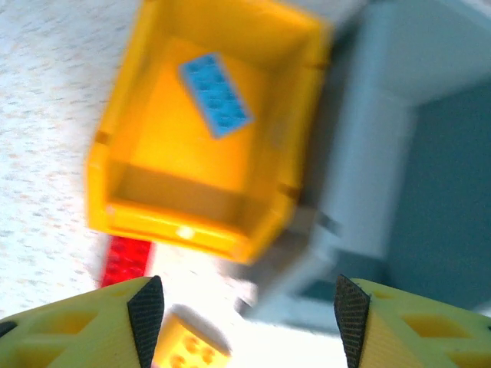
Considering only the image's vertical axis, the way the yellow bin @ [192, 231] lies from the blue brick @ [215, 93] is down.
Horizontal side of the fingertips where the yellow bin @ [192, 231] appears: left
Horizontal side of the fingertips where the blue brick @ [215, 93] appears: left
